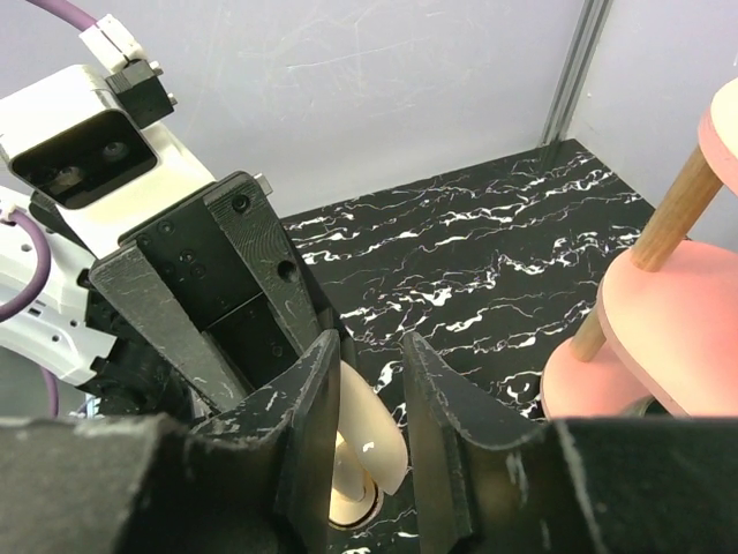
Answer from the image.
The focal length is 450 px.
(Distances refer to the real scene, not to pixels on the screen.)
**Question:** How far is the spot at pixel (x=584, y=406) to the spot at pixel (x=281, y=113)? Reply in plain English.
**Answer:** The actual distance between the spot at pixel (x=584, y=406) and the spot at pixel (x=281, y=113) is close to 21.6in.

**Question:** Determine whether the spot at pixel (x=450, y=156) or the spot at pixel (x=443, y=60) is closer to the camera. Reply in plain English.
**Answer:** Comparing how far the spot at pixel (x=450, y=156) and the spot at pixel (x=443, y=60) are from the camera, the nearer is the spot at pixel (x=443, y=60).

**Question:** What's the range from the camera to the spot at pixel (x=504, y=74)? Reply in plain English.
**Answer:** Relative to the camera, the spot at pixel (x=504, y=74) sits at a depth of 29.2in.

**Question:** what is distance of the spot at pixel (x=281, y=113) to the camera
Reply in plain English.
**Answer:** Along the camera's viewing axis, the spot at pixel (x=281, y=113) is 25.5in out.

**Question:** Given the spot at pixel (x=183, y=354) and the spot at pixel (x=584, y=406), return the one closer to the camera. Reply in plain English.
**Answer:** In the depth comparison of the spot at pixel (x=183, y=354) and the spot at pixel (x=584, y=406), the closer one is the spot at pixel (x=183, y=354).

